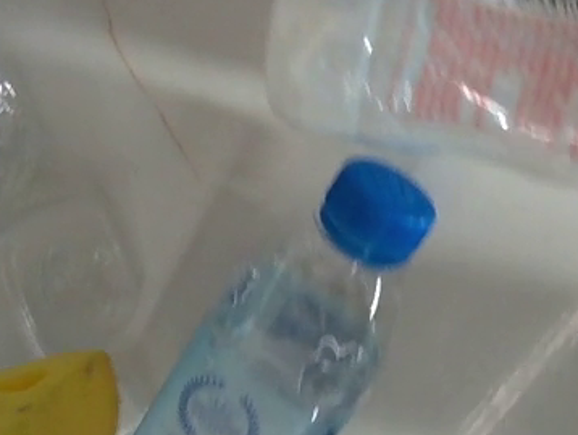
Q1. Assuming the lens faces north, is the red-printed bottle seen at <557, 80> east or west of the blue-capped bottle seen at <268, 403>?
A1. east

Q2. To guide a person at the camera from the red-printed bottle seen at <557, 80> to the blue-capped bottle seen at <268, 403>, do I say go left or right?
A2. left

